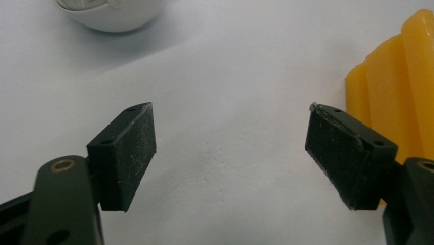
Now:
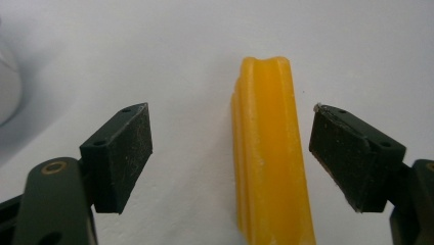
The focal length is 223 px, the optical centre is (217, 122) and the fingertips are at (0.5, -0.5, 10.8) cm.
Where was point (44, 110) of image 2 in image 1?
[166, 34]
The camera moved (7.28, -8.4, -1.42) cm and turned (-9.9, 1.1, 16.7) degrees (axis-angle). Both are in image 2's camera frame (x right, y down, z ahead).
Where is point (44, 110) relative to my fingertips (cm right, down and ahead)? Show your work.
Match in image 1: (166, 34)
Lens distortion: small
Without the rotation = (166, 34) rotated by (9.9, -1.1, -16.7) degrees = (126, 7)
Disparity in y = 7 - 110 = -103 px
Pixels from centre = 7 - 122 = -115 px
Depth = (focal length * move down - pixels from centre * move ahead) / disparity = (223 * (-8.4) - (-115) * (-1.42)) / (-103) = (-1873.2 - 163.3) / (-103) = -2036.5 / (-103) = 19.8 cm
Right of the camera = (x - centre x) * depth / focal length = (44 - 217) * 19.8 / 223 = -15.4 cm
Down from the camera = (y - centre y) * depth / focal length = (110 - 122) * 19.8 / 223 = -1.1 cm
From the fingertips = (right, down, depth) - fingertips = (-15.4, -1.1, 19.8) - (0.5, -0.5, 10.8) = (-15.9, -0.6, 9.0) cm
Would closing now pinch that exact spot? no
